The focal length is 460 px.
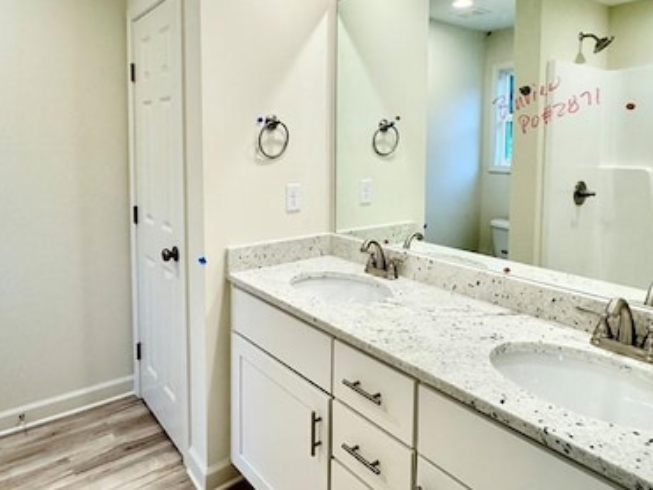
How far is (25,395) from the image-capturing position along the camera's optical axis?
229 cm

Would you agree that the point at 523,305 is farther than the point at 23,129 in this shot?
No

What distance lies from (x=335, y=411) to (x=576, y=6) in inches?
56.1

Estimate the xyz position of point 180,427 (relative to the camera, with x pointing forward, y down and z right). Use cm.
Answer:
(216, 83, -69)

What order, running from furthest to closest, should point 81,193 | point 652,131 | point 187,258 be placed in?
1. point 81,193
2. point 187,258
3. point 652,131

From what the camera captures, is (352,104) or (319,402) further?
(352,104)

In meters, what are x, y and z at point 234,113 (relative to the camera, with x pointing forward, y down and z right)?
(1.77, -0.54, -0.38)

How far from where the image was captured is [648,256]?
1.40 m

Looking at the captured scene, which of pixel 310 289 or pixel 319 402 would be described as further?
pixel 310 289

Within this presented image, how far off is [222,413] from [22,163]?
1534 mm

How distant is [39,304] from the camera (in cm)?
225

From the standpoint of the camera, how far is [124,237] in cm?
249

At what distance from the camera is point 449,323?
4.75 ft

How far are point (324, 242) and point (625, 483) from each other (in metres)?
1.47

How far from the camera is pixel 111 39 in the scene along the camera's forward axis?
7.31 ft

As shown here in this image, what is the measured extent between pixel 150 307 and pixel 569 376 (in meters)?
1.89

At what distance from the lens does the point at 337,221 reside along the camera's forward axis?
2191 mm

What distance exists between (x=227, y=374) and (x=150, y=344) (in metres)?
0.67

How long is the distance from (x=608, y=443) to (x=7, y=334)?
8.02 ft

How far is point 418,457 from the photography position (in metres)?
1.22

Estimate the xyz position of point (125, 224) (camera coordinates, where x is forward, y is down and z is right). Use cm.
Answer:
(248, -12, -115)

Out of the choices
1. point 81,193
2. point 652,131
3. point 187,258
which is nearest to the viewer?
point 652,131

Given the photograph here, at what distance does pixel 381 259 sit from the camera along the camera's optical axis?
191 centimetres
